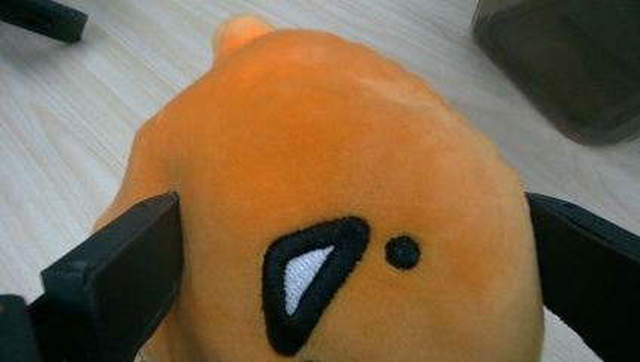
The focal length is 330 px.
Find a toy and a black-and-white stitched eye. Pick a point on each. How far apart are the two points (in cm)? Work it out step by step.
Toy: at (332, 174), depth ≈ 7.4 cm
Black-and-white stitched eye: at (310, 275), depth ≈ 6.8 cm
Offset across the image ≈ 2.2 cm
Depth offset = 7.4 − 6.8 = 0.6 cm
Distance = √(offset across the image² + depth offset²) = √(2.2² + 0.6²) = 2.3 cm
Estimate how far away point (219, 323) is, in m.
0.072
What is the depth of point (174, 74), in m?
0.217
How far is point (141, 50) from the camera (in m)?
0.227
